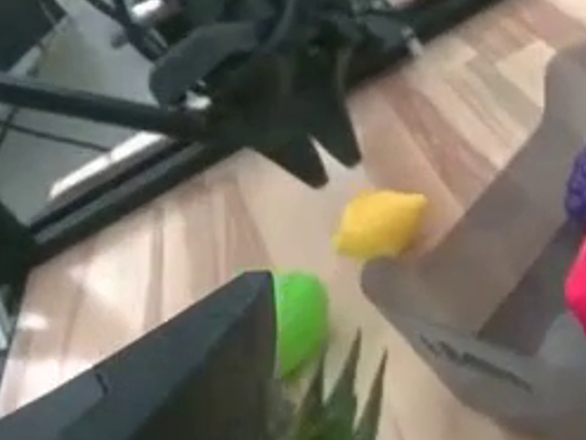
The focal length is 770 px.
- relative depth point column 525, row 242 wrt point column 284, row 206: -20 centimetres
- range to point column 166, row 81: 40 centimetres
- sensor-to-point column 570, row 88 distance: 40 centimetres
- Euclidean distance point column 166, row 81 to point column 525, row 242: 21 centimetres
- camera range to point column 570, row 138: 41 centimetres
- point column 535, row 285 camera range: 40 centimetres
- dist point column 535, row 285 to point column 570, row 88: 11 centimetres
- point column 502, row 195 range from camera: 39 centimetres
